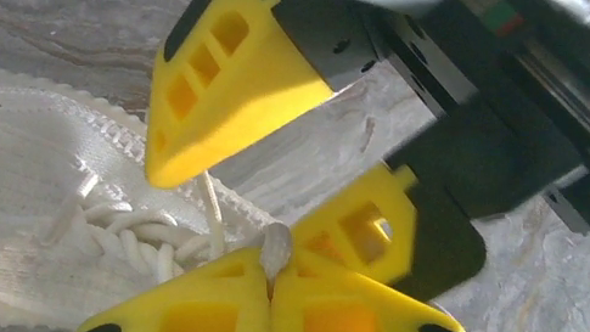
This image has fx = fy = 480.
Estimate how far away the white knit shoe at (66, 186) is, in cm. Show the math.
Physical size ≈ 9.3 cm
Edge pixels: (59, 326), (72, 89)
Size in the image = √((72 - 59)² + (326 - 89)²) = 237 px
Distance = focal length · physical size / size in the image = 480 · 9.3 / 237 = 18.8 cm
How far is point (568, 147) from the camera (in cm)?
7.8
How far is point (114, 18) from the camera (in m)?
0.249
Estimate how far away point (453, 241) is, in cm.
8.5
